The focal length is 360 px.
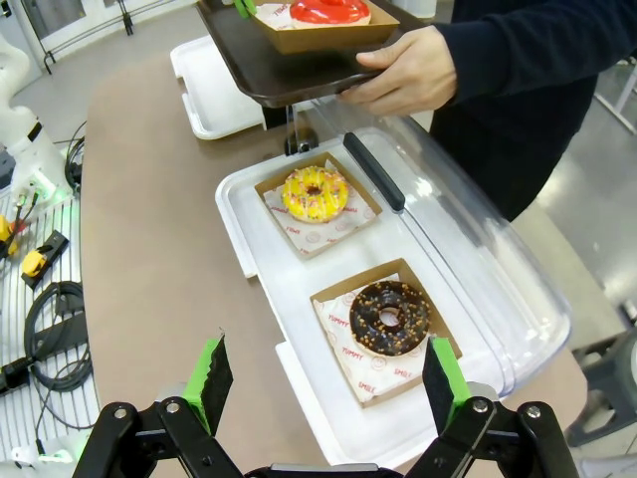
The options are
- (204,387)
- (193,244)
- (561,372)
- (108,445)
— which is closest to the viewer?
(108,445)

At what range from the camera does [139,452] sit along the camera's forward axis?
0.277 feet

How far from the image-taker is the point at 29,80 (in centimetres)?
270.0

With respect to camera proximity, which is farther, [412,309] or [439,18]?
[439,18]

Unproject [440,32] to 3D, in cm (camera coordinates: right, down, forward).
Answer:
(11.6, -20.4, 28.9)

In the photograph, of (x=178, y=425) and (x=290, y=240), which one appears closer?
(x=178, y=425)

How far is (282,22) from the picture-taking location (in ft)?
1.156

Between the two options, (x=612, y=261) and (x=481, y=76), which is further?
(x=612, y=261)

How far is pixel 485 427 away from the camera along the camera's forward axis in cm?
8.0

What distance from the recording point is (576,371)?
0.378 metres

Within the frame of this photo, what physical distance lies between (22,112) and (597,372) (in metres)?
1.803

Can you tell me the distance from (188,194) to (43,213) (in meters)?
0.549

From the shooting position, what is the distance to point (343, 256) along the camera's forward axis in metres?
0.477

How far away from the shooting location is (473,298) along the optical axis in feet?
0.822

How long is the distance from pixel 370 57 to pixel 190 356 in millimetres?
398

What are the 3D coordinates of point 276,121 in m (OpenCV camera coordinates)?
(-0.077, -0.224, 0.623)

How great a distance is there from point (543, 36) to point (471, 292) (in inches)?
10.84

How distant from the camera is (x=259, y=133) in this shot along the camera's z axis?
24.67 inches

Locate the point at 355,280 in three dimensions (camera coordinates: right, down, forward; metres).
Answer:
(0.044, 0.041, 0.432)

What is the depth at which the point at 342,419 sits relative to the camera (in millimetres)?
370

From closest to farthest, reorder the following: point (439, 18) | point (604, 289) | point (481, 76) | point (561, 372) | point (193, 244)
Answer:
point (481, 76)
point (561, 372)
point (193, 244)
point (604, 289)
point (439, 18)

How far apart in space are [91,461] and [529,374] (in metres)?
0.270

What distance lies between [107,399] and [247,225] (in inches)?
12.34
